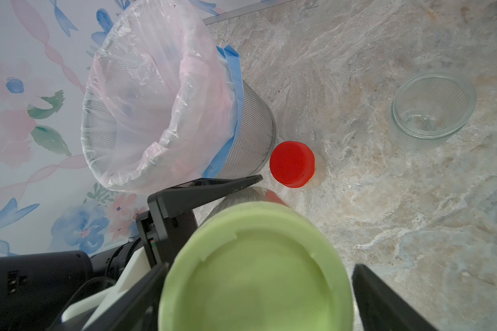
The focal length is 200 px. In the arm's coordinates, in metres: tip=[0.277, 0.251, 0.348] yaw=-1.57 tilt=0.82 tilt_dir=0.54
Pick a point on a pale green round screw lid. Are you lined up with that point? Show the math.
Pale green round screw lid: at (256, 280)
Going straight down, the gripper lands at: (264, 274)
Offset right in the image ≈ 0.004 m
Offset up in the image ≈ 0.002 m
Image right, in the arm's axes = (cos(yaw), sin(yaw)) = (cos(-1.57), sin(-1.57)) = (0.001, -1.000)
Image up, in the arm's axes = (-sin(yaw), cos(yaw)) = (1.000, 0.001)
Move = offset right * image right + offset up * image up = 0.004 * (0.001, -1.000) + 0.002 * (1.000, 0.001) = (0.002, -0.004) m
New position = tip + move = (0.277, 0.251) + (0.002, -0.004) = (0.279, 0.247) m
Length of the move = sqrt(0.002^2 + (-0.004)^2) = 0.004 m
Lined up (within 0.02 m)? 0.004 < 0.02, so yes
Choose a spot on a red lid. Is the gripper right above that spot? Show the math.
Red lid: at (293, 157)
Going straight down, the gripper lands at: (264, 274)
Offset right in the image ≈ -0.060 m, ignoring height (the point only appears right of the landing spot because of the viewpoint)
Offset up in the image ≈ 0.102 m
Image right, in the arm's axes = (cos(yaw), sin(yaw)) = (cos(-1.57), sin(-1.57)) = (0.001, -1.000)
Image up, in the arm's axes = (-sin(yaw), cos(yaw)) = (1.000, 0.001)
Move = offset right * image right + offset up * image up = -0.060 * (0.001, -1.000) + 0.102 * (1.000, 0.001) = (0.102, 0.060) m
New position = tip + move = (0.277, 0.251) + (0.102, 0.060) = (0.379, 0.311) m
Length of the move = sqrt(0.102^2 + 0.060^2) = 0.118 m
Lined up (within 0.02 m)? 0.118 >= 0.02, so no
